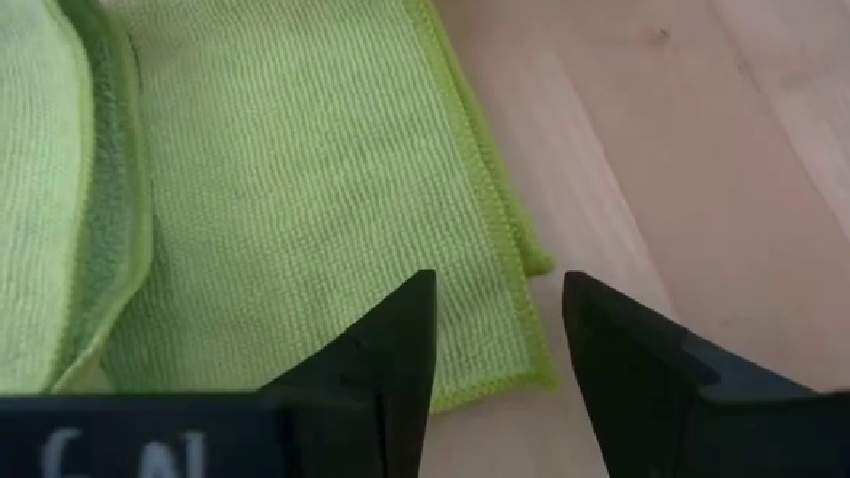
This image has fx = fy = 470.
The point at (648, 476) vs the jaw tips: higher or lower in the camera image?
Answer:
lower
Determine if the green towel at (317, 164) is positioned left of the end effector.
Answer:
yes
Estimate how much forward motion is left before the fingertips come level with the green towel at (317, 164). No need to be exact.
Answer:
4 centimetres
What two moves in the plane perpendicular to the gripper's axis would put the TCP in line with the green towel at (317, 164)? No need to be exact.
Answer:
left 5 centimetres and up 2 centimetres
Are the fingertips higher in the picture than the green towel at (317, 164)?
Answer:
no
